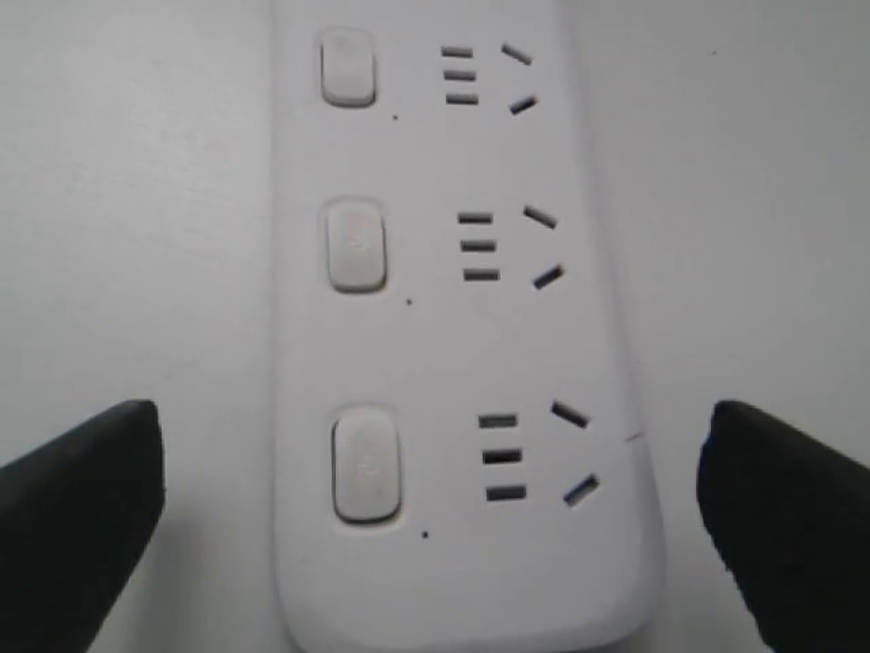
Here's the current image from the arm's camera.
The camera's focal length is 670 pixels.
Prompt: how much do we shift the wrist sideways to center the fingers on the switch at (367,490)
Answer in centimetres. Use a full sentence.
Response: In the left-right direction, the switch at (367,490) is displaced from the claw by 1.3 cm left.

